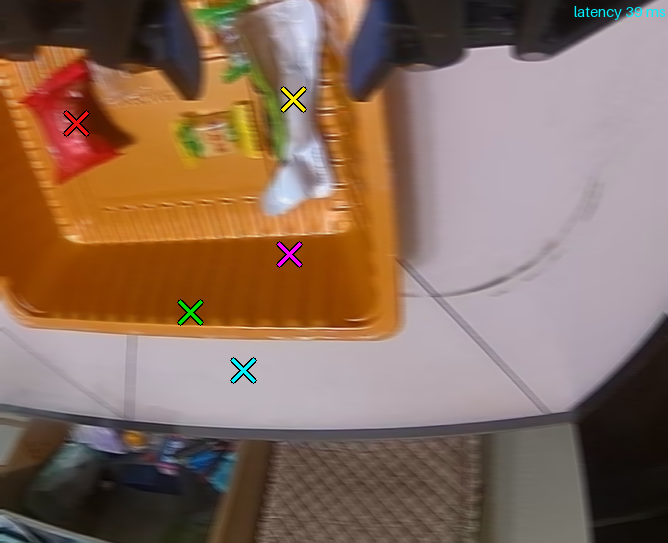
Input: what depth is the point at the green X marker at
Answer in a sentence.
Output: The depth of the point at the green X marker is 308 millimetres.
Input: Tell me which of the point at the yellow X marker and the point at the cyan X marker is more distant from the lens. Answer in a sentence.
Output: Out of the point at the yellow X marker and the point at the cyan X marker, the one further from the camera is the point at the cyan X marker.
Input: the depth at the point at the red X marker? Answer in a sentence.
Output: Judging by eye, the point at the red X marker is 262 millimetres from the camera.
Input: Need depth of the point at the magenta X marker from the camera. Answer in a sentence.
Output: The point at the magenta X marker sits 326 millimetres from the camera.
